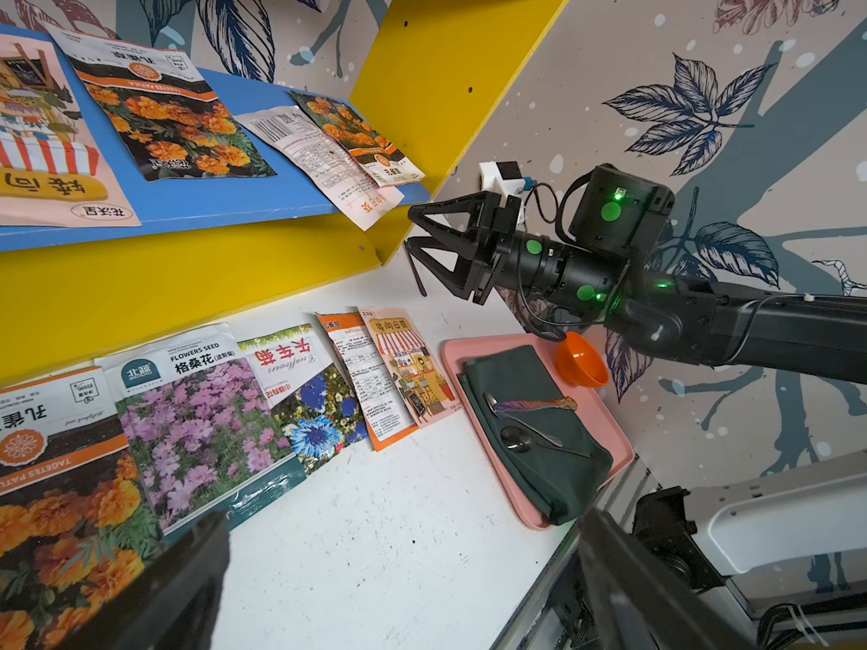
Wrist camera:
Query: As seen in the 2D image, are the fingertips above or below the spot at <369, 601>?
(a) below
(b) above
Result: b
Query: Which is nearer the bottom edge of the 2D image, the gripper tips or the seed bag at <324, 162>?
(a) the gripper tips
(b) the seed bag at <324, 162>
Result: a
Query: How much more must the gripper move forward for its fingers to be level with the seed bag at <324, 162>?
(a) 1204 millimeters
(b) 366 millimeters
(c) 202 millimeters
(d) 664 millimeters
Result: b
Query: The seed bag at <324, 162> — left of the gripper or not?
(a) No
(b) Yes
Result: b
